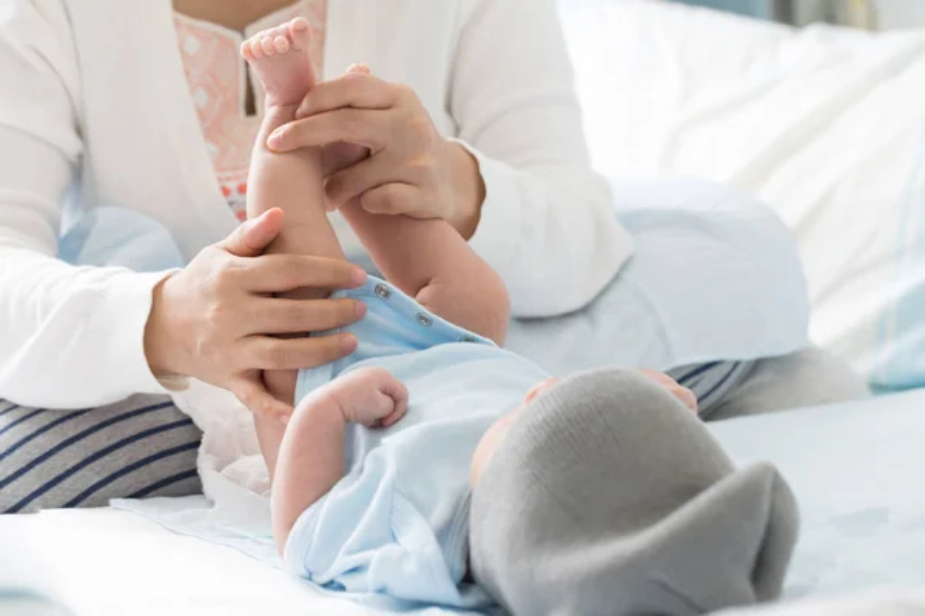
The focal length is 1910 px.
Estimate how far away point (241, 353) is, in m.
1.047
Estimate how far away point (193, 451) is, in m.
1.161
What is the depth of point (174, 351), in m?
1.097
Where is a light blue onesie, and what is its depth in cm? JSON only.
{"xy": [407, 456], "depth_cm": 95.6}
